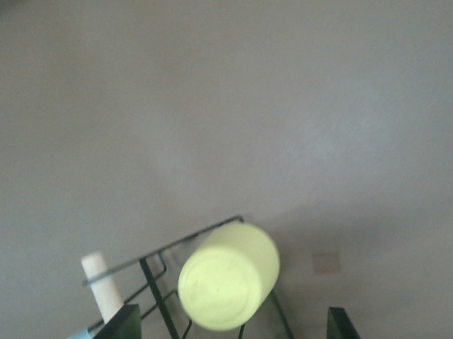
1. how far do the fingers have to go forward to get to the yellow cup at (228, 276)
1.6 inches
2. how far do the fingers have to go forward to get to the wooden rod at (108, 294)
1.1 inches
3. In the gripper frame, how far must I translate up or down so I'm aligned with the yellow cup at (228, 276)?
up: 0.2 inches
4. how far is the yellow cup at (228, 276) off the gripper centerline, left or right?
left: 0.3 inches
